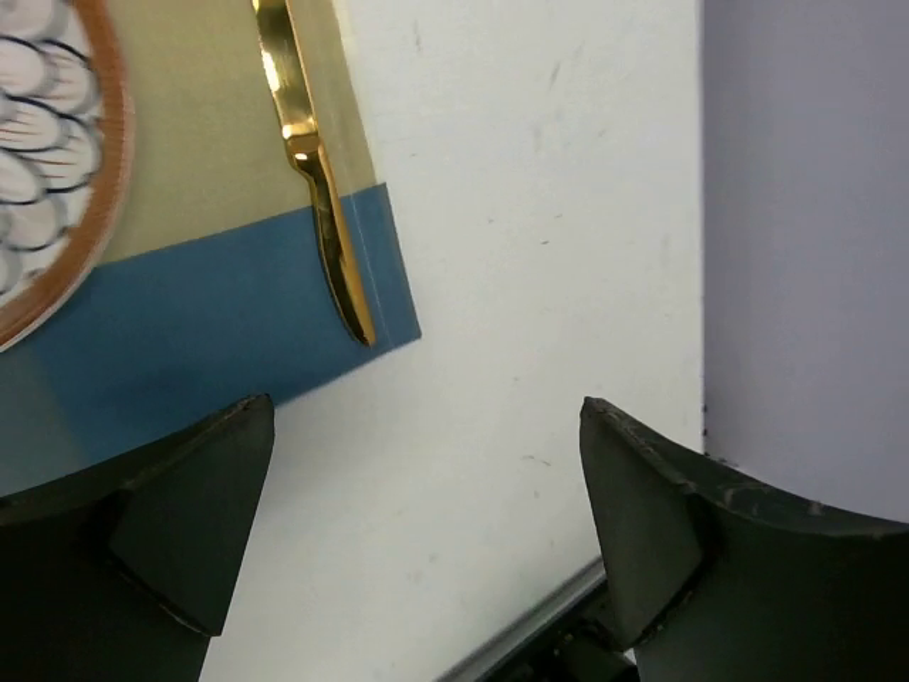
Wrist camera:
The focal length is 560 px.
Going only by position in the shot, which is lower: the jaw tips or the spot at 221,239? The jaw tips are lower in the shot.
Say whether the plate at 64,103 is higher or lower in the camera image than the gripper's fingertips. The plate at 64,103 is higher in the camera image.
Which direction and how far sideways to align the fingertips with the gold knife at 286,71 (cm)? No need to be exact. 7cm to the left to line up with the gold knife at 286,71.
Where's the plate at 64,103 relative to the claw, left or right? left
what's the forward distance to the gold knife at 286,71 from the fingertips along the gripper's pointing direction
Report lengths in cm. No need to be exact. Approximately 19cm.
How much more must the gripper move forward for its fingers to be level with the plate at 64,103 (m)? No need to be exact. About 0.12m along the axis.
